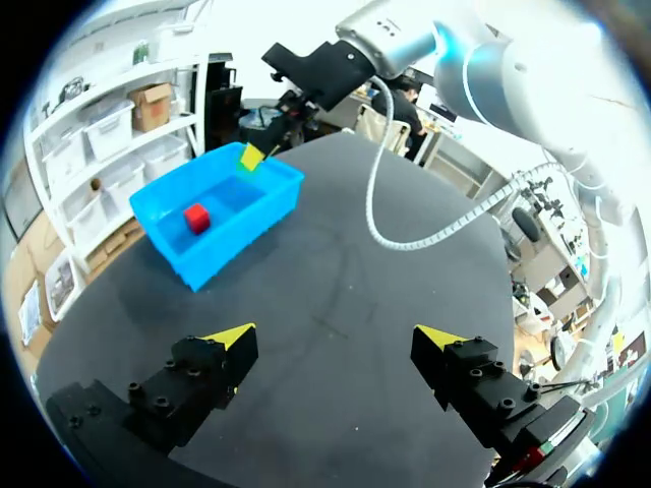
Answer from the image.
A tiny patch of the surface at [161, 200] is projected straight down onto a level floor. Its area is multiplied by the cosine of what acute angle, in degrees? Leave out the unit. 86
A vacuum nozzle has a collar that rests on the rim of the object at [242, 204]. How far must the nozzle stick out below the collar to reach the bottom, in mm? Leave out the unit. 68
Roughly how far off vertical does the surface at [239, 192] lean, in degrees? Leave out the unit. 89
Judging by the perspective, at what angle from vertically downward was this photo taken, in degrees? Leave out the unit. 43
